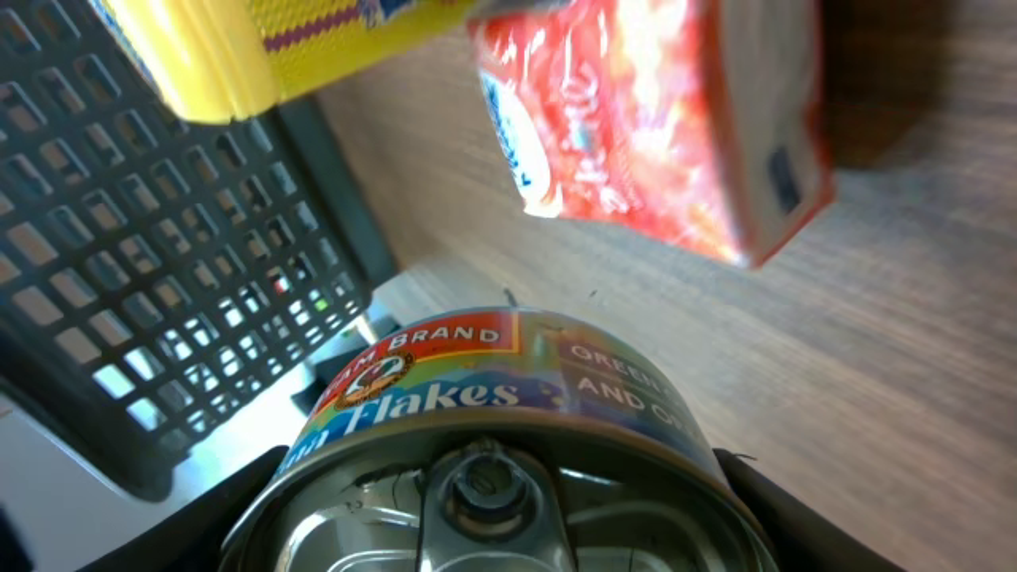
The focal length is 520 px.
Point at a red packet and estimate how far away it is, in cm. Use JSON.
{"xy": [652, 94], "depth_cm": 8.0}
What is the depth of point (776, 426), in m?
0.153
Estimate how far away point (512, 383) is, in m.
0.069
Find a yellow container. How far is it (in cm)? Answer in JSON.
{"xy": [231, 56], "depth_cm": 10.1}
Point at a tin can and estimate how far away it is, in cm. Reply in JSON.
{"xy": [499, 452], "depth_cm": 6.3}
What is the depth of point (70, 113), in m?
0.323
